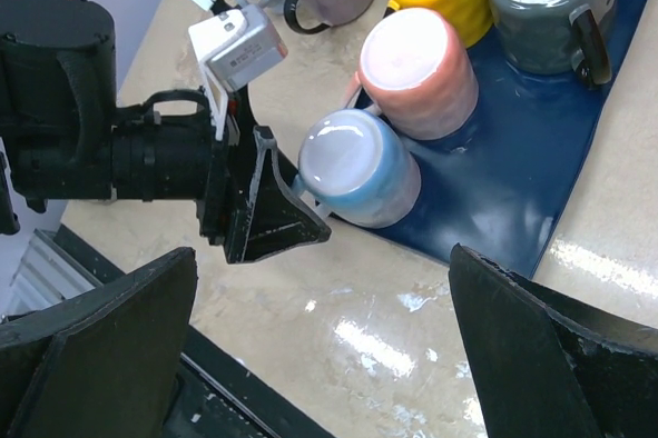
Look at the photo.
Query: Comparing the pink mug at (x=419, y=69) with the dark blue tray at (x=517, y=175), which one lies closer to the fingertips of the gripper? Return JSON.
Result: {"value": "pink mug"}
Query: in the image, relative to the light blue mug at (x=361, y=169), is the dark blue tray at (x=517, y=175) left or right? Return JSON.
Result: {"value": "right"}
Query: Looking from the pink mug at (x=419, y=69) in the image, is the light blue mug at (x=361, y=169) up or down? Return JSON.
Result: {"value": "down"}
